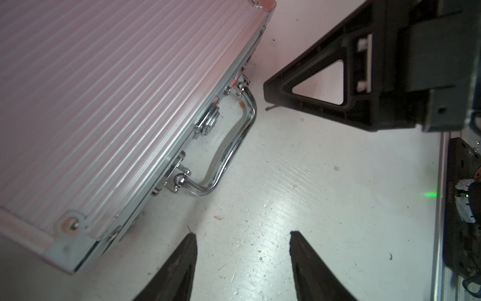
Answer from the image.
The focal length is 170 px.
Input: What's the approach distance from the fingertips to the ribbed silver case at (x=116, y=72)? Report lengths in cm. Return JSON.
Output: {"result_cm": 4.2}
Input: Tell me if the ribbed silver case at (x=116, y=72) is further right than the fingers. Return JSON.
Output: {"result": false}
